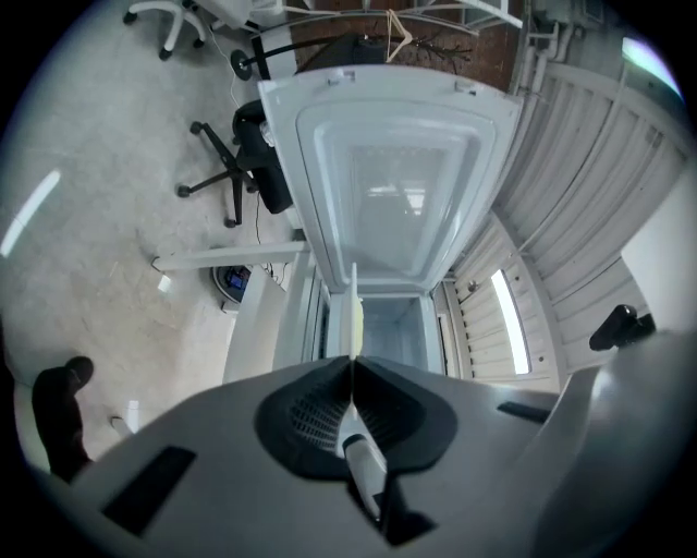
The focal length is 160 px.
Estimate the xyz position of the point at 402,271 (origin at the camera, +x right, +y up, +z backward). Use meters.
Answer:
(0.094, 0.008, -0.295)

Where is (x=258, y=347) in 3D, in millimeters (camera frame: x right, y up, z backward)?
(-257, -197, -395)

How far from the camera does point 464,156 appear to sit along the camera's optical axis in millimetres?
133

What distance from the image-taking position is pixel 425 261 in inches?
10.50

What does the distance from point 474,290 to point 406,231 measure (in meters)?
2.785

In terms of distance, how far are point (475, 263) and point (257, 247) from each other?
2933 millimetres

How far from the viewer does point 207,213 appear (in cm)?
64.3

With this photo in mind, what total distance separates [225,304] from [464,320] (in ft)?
10.401

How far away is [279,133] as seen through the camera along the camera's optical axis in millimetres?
127

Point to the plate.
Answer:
[356, 317]

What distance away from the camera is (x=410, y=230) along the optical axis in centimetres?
22.3

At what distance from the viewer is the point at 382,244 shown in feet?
0.821

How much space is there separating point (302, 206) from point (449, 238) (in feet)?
0.698

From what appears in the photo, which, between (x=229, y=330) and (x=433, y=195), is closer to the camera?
(x=433, y=195)

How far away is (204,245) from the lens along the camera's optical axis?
0.648 metres

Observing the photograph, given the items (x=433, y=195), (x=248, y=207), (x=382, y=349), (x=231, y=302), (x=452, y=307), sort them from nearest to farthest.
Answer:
1. (x=433, y=195)
2. (x=382, y=349)
3. (x=231, y=302)
4. (x=248, y=207)
5. (x=452, y=307)

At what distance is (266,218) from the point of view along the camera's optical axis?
1230 millimetres

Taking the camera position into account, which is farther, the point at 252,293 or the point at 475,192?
the point at 252,293
